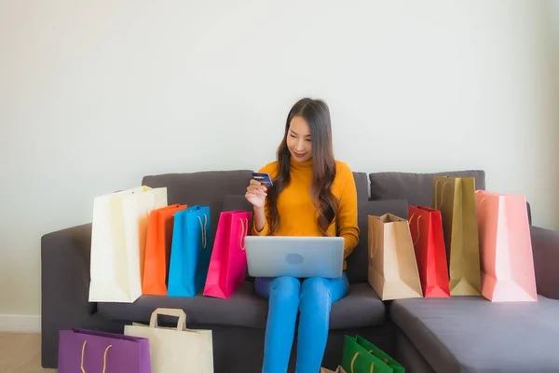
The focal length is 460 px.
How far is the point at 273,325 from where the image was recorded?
147 centimetres

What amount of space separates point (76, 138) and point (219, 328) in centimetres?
142

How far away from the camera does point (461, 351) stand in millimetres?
1163

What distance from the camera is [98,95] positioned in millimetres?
2469

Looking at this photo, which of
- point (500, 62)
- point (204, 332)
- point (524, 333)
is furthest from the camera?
point (500, 62)

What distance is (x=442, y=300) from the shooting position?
5.27 ft

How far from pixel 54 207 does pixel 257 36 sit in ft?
4.73

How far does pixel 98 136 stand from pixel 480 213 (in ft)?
6.36

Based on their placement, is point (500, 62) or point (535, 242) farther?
point (500, 62)

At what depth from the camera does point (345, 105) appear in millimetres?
2402

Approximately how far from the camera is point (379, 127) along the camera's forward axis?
7.91 ft

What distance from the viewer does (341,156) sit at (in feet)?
7.98

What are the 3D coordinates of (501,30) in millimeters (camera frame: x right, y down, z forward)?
(1148, -806, 2354)

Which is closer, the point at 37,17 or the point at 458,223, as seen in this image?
the point at 458,223

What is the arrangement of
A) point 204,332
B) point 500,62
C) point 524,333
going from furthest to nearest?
point 500,62 → point 204,332 → point 524,333

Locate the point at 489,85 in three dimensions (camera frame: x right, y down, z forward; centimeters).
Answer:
(109, -53, 237)

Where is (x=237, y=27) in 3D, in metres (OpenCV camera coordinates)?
(-0.22, -0.84, 2.41)

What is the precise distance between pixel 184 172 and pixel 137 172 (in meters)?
0.31

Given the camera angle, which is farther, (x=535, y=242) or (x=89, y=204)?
(x=89, y=204)

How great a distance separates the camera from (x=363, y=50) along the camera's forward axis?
2.39m

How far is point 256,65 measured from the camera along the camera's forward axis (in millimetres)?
2414

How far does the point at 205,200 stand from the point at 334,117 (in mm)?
810

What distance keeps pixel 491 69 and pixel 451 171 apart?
0.56 metres
